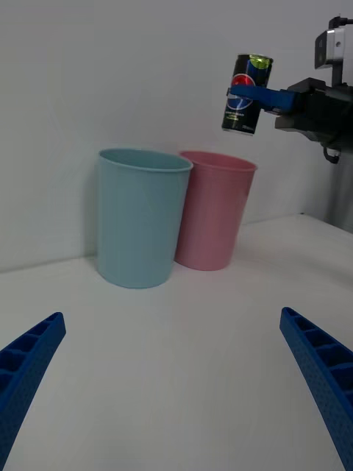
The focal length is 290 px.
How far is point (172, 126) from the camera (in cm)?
59.3
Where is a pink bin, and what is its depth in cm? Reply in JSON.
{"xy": [217, 193], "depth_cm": 51.5}
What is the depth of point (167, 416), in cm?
29.5
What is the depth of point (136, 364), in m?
0.351
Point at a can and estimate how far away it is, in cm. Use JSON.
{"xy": [238, 115], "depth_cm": 38.4}
